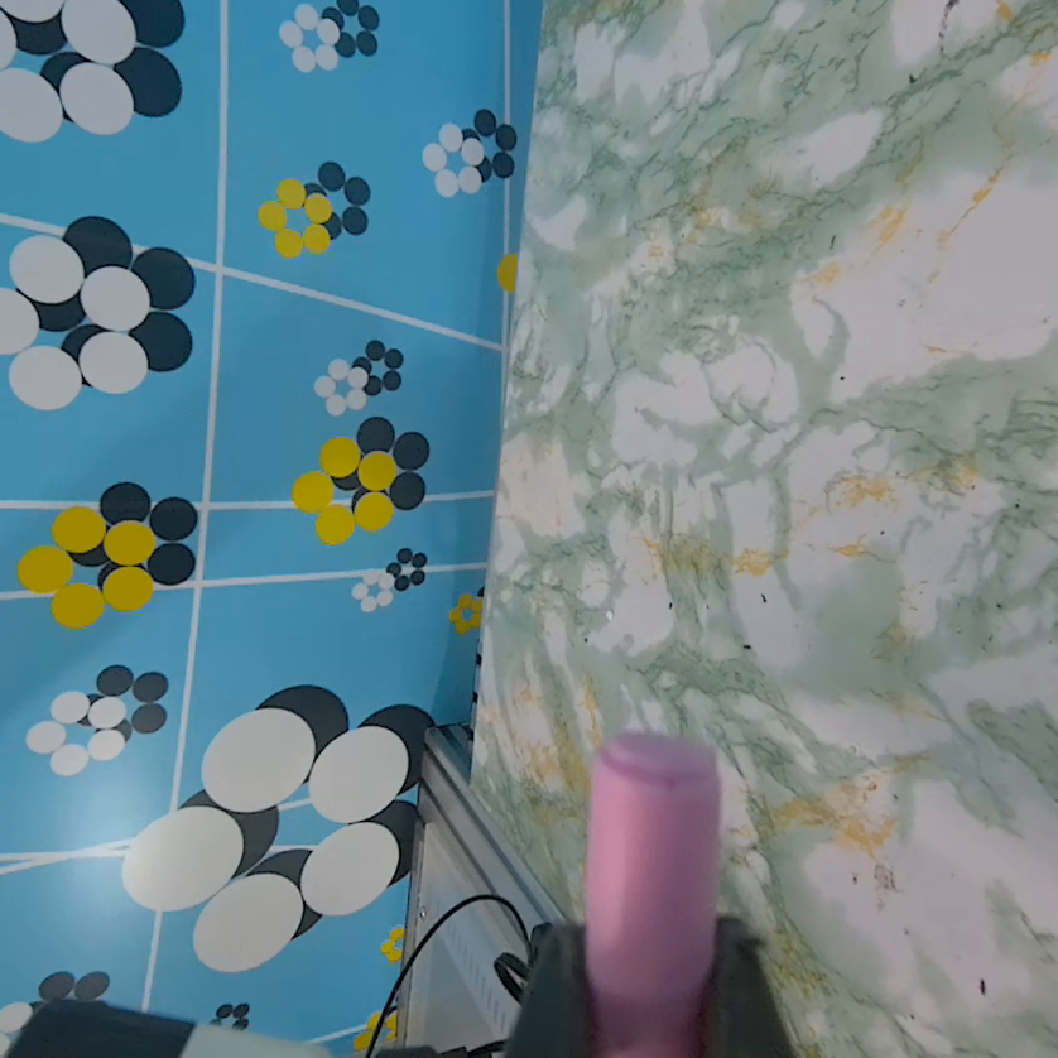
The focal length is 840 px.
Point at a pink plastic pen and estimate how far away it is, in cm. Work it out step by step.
Location: (659, 794)
Edges: (591, 997), (701, 1004)
Span in the image = √((701 - 591)² + (1004 - 997)²) = 110 px
Real span ≈ 1.0 cm
Depth = focal length × real span / span in the image = 840 × 1.0 / 110 = 7.6 cm
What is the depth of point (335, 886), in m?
0.69
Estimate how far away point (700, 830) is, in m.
0.08
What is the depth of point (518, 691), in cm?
56.2
